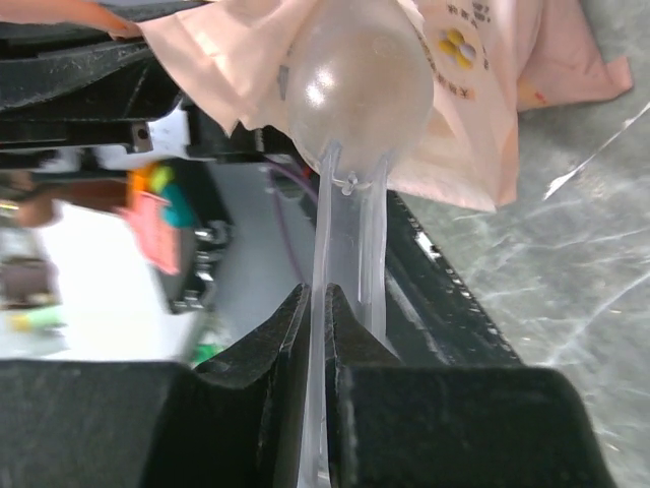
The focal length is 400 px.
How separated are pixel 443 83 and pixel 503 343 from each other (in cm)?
24.5

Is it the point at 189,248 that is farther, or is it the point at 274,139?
the point at 189,248

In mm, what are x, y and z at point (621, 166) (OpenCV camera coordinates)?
(186, -49, 254)

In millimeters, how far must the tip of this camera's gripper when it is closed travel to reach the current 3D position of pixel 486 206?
92

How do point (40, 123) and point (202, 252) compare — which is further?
point (202, 252)

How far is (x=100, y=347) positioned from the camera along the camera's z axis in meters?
2.213

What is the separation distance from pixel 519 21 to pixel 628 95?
9.2cm

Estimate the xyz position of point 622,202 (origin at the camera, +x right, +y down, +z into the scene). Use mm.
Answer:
(189, -25, 257)

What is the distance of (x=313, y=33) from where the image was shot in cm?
14.7

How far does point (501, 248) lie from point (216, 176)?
0.526m

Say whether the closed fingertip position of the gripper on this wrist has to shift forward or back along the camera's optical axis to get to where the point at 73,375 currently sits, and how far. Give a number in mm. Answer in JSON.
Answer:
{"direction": "back", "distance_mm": 116}

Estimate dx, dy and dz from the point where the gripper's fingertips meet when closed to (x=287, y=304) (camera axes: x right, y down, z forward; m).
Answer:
(-0.008, 0.000, -0.031)

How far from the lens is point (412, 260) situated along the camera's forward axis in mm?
397

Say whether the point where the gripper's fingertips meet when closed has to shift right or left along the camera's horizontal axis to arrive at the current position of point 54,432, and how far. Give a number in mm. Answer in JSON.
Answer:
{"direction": "left", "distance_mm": 16}

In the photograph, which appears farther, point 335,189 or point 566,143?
point 566,143

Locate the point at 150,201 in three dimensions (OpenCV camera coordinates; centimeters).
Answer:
(-34.2, -7.5, 74.7)

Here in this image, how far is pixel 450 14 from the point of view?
17.1 cm

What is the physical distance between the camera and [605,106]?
0.255m

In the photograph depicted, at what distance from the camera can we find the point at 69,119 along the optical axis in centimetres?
19.7

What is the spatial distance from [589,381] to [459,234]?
0.147 meters

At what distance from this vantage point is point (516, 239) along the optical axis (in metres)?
0.314

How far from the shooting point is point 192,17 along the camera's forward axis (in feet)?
0.506

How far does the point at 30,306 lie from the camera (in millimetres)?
2219

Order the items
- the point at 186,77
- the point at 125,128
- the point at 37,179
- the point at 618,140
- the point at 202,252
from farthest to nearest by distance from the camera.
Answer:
the point at 202,252
the point at 37,179
the point at 618,140
the point at 125,128
the point at 186,77

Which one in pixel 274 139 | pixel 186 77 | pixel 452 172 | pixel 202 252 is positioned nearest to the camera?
pixel 186 77

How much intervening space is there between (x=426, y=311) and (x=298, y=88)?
0.965 feet

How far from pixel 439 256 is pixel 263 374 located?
1.075 feet
